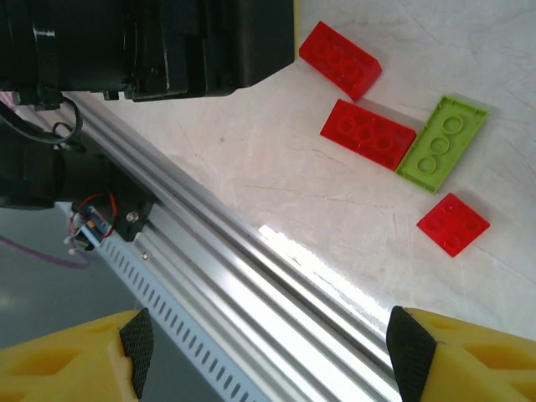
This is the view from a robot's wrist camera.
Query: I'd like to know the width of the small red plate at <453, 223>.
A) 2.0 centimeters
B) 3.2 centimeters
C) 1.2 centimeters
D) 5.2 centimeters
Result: B
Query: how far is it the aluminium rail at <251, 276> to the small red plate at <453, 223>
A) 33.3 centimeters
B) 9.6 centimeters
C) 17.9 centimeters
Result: C
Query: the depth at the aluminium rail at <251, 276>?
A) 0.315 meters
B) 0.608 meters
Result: A
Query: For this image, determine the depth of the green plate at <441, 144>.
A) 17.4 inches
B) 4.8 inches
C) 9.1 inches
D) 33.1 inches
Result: C
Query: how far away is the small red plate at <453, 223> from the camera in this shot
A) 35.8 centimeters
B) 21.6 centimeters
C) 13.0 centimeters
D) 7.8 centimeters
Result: B
